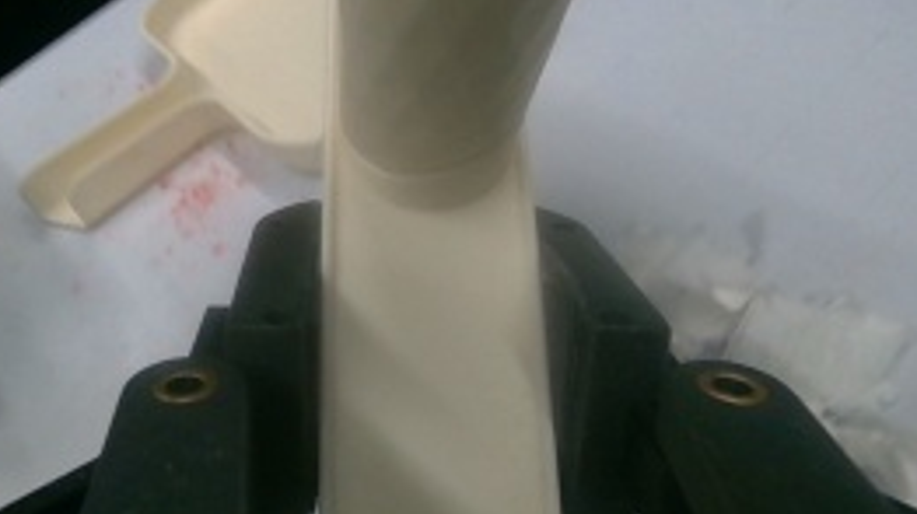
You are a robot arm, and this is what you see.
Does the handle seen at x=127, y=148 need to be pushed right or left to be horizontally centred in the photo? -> right
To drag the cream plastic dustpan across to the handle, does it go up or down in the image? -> down
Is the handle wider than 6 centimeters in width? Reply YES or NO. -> NO
